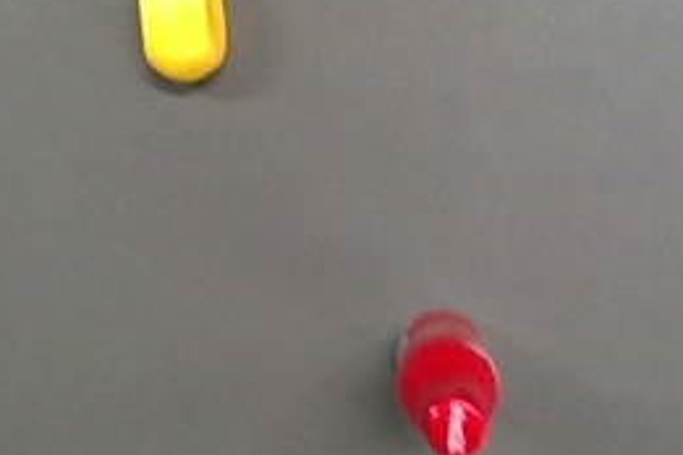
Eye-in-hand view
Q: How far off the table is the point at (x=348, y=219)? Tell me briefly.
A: The point at (x=348, y=219) is 0.0 cm above the table.
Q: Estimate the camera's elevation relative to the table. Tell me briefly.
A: The lens's height over the table is 61.2 cm.
